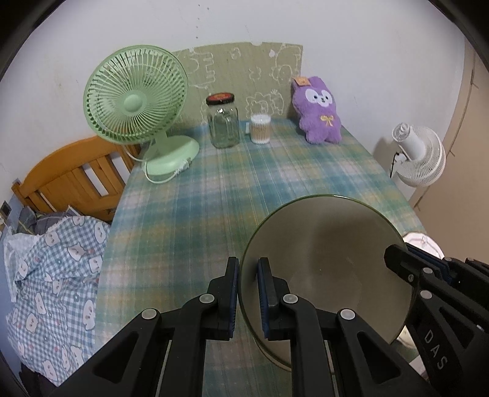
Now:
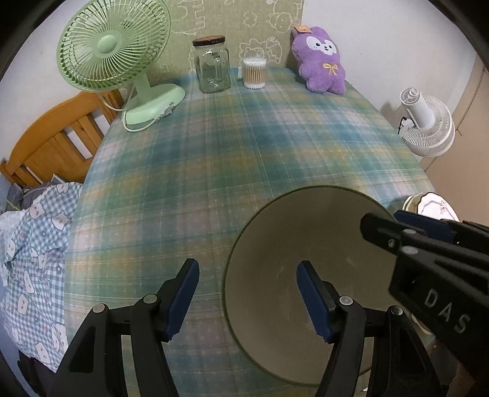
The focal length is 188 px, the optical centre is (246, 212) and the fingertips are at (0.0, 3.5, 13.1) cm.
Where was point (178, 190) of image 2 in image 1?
[202, 242]
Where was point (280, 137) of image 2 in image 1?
[284, 195]
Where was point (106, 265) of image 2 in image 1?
[141, 301]
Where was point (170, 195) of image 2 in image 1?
[196, 246]
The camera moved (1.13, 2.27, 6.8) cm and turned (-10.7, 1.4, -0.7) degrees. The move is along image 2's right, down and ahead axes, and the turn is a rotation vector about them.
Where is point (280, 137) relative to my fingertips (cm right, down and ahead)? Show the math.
Match in image 1: (284, 195)
Lens distortion: too large to triangulate
Estimated depth ~ 29.0 cm
Right of the camera ~ 5.6 cm
Down from the camera ~ -12.5 cm
Offset = (right, down, depth) - fingertips = (5.6, -12.5, 29.0) - (0.0, 3.5, 13.1) = (5.6, -16.0, 15.9) cm
Is that point where the fingertips would close? no
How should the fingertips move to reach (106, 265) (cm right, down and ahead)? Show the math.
Match in image 1: (141, 301)
Lens distortion: too large to triangulate
Estimated depth ~ 19.3 cm
Right of the camera ~ -18.7 cm
Down from the camera ~ 7.0 cm
Offset = (right, down, depth) - fingertips = (-18.7, 7.0, 19.3) - (0.0, 3.5, 13.1) = (-18.7, 3.5, 6.2) cm
Is that point where the fingertips would close? no
